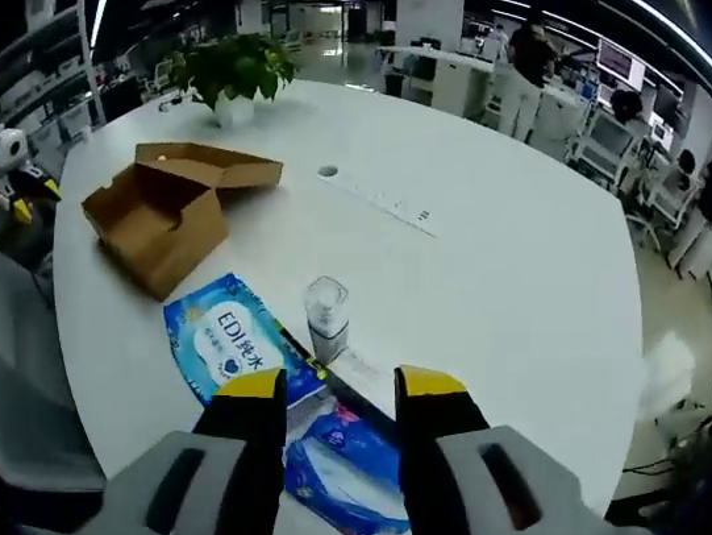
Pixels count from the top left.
- Find the distance between the upright bottle @ (327,314) and the camera. Use millimetres. Just the number.
= 201
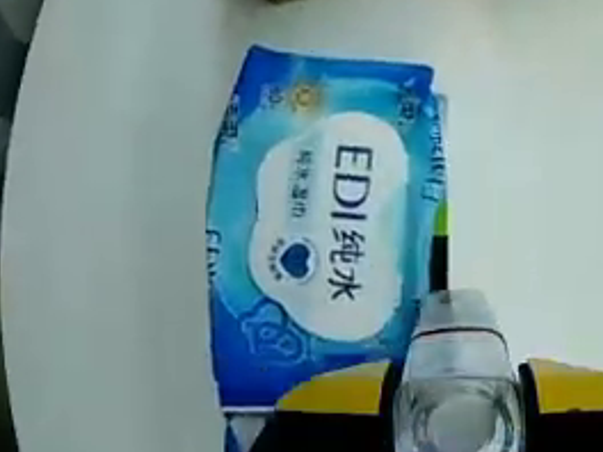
- Find the distance between pixel (343,252) and the camera. Use millimetres. Just the number.
= 227
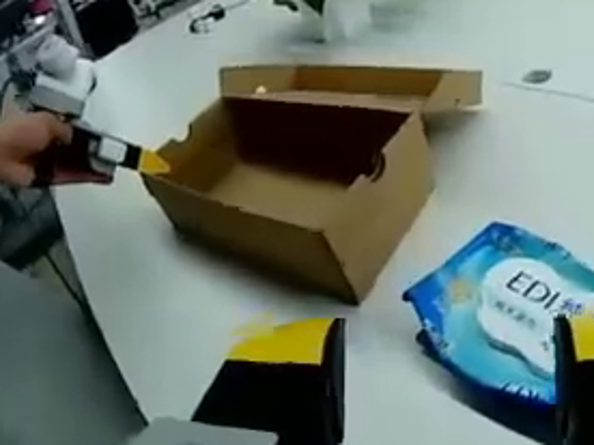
- Find the distance between the blue wipes pack @ (528,314) and the camera. Use millimetres. Just the number.
= 262
